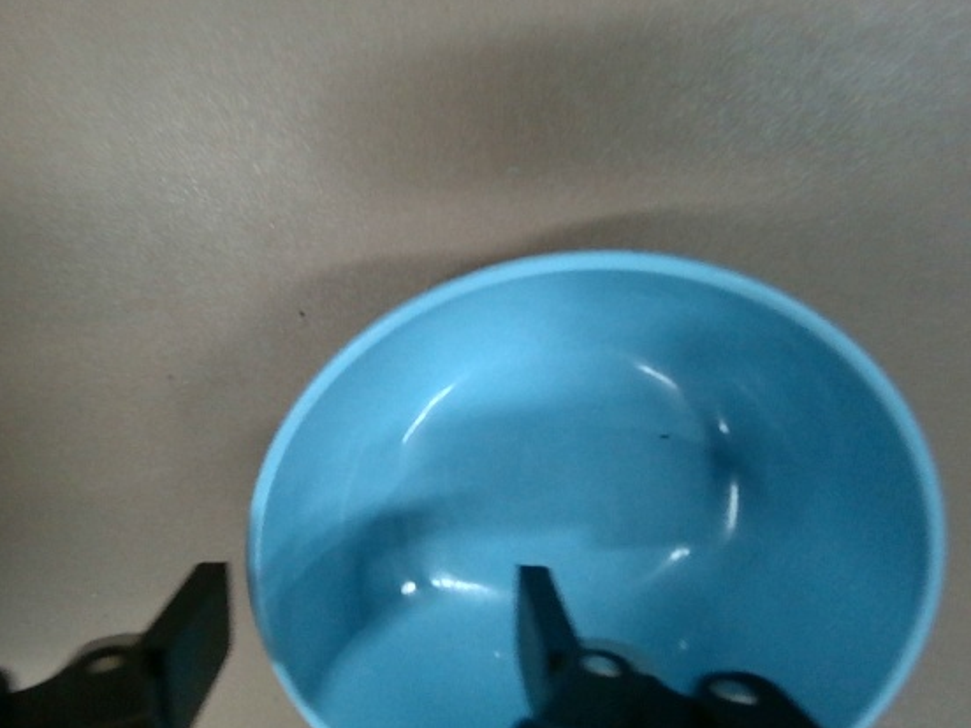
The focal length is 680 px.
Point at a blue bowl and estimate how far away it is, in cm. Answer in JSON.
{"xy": [637, 424], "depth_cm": 17.1}
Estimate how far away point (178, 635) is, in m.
0.125
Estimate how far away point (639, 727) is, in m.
0.104
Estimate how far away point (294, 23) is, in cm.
15.4
